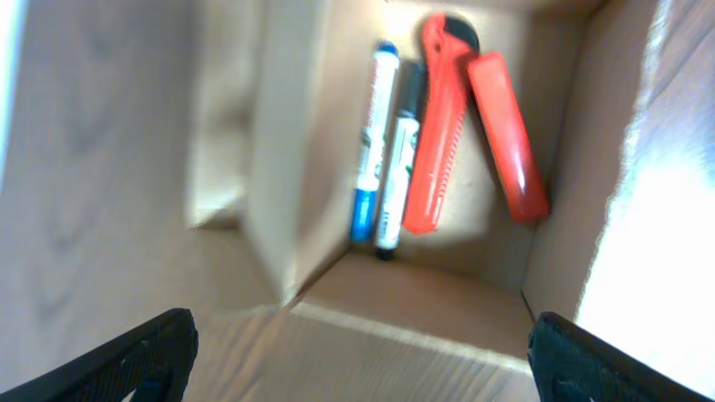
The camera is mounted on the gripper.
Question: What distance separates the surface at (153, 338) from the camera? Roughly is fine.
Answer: 8 centimeters.

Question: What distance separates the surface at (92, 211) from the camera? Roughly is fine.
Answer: 35 centimeters.

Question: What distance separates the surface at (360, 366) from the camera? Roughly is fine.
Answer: 30 centimeters.

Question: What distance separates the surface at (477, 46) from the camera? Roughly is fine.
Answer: 24 centimeters.

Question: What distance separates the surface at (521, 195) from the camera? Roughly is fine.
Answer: 23 centimeters.

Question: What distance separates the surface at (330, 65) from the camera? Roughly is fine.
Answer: 18 centimeters.

